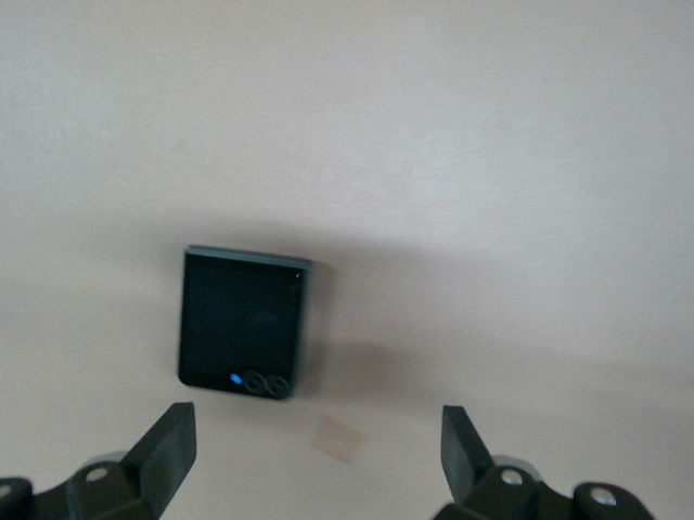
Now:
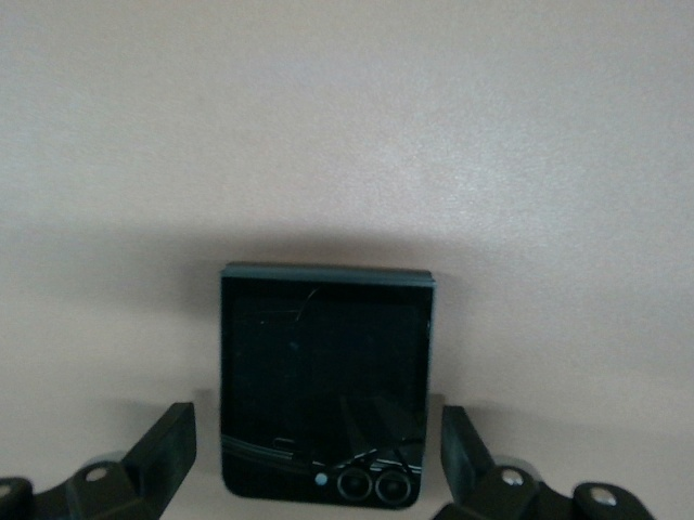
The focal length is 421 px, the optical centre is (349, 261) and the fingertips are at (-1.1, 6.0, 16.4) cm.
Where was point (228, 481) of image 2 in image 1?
[180, 376]
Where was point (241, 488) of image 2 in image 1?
[187, 380]
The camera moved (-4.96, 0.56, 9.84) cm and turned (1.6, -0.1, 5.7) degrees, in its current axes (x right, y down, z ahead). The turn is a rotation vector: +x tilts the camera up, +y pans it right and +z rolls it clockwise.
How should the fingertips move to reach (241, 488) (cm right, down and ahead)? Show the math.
Match in image 1: (187, 380)
Lens distortion: small
With the camera's turn undone = (187, 380) rotated by (-1.6, 0.1, -5.7) degrees = (200, 408)
Shift in y = 408 - 488 = -80 px
Pixels from centre = 408 - 261 = 147 px
Depth = (focal length * move down - pixels from centre * move ahead) / shift = (421 * 0.56 - 147 * 9.84) / (-80) = (235.76 - 1446.48) / (-80) = -1210.72 / (-80) = 15.1 cm
Right of the camera = (x - centre x) * depth / focal length = (241 - 349) * 15.1 / 421 = -3.9 cm
Down from the camera = (y - centre y) * depth / focal length = (488 - 261) * 15.1 / 421 = 8.1 cm
Offset = (right, down, depth) - fingertips = (-3.9, 8.1, 15.1) - (-1.1, 6.0, 16.4) = (-2.8, 2.1, -1.3) cm
Is that point where the fingertips would close? no
